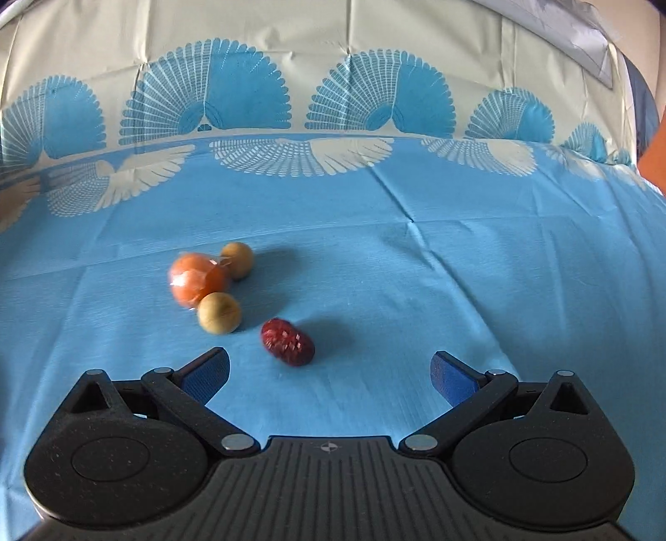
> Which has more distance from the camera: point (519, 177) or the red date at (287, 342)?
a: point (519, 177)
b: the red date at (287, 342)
a
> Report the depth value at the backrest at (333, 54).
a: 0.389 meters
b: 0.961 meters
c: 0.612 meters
a
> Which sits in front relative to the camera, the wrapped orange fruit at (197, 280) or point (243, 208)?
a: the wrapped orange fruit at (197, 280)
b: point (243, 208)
a
